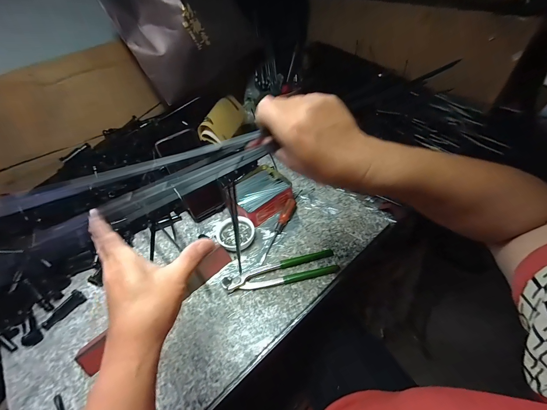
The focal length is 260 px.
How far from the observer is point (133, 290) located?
0.725ft

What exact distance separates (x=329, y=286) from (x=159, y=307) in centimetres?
30.1

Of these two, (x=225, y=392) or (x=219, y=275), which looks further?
(x=219, y=275)

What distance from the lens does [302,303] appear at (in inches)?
16.74

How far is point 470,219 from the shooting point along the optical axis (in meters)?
0.293

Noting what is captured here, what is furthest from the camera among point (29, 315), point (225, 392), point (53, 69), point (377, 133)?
point (377, 133)

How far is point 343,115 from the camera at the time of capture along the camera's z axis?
0.247m

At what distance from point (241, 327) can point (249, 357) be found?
0.144ft

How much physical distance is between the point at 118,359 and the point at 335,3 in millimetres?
895

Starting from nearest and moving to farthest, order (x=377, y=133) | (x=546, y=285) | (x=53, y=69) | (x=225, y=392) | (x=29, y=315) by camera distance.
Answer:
(x=546, y=285), (x=225, y=392), (x=29, y=315), (x=53, y=69), (x=377, y=133)

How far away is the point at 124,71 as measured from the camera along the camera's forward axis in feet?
1.989

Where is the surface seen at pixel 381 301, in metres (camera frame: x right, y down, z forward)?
(0.362, 0.322, 0.869)

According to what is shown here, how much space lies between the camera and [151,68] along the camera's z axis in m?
0.558

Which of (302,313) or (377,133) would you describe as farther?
(377,133)

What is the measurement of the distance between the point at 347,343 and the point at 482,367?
0.386 metres

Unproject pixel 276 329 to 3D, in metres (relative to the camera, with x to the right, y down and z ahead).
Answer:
(0.005, 0.194, 0.402)

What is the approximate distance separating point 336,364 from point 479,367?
1.326 ft

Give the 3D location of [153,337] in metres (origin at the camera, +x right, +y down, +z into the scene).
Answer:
(-0.102, 0.112, 0.219)

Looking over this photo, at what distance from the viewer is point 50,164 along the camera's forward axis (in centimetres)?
59.4

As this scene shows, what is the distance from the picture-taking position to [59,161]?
1.982 feet

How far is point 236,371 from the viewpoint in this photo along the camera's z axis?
0.370 meters

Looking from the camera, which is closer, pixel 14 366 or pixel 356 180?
pixel 356 180

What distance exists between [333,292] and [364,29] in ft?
2.227
